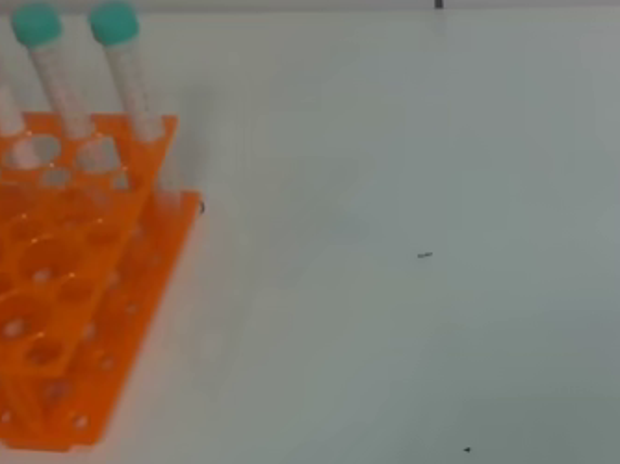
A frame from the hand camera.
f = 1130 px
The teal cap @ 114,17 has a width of 0.8 inches.
